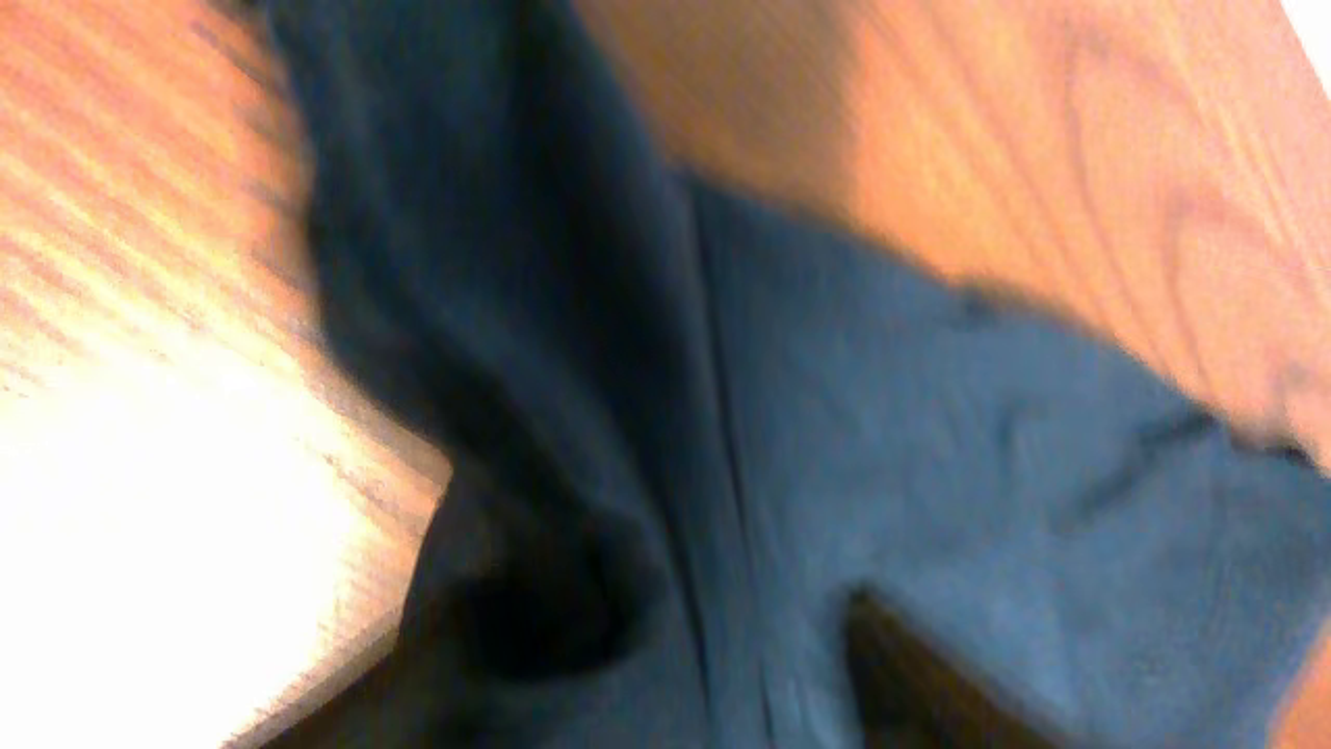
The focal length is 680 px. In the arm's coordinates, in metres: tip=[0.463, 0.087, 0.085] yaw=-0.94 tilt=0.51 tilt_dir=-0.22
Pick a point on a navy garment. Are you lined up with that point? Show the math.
Navy garment: at (755, 429)
Going straight down, the gripper lands at: (532, 461)
Gap right in the image ≈ 0.069 m
Gap up in the image ≈ 0.003 m
Image right, in the arm's axes = (cos(yaw), sin(yaw)) = (cos(-0.94), sin(-0.94)) = (0.590, -0.808)
Image up, in the arm's axes = (-sin(yaw), cos(yaw)) = (0.808, 0.590)
Move = gap right * image right + gap up * image up = 0.069 * (0.590, -0.808) + 0.003 * (0.808, 0.590) = (0.043, -0.054) m
New position = tip + move = (0.463, 0.087) + (0.043, -0.054) = (0.506, 0.033) m
Length of the move = sqrt(0.043^2 + (-0.054)^2) = 0.069 m
Lined up (within 0.02 m)? 0.069 >= 0.02, so no
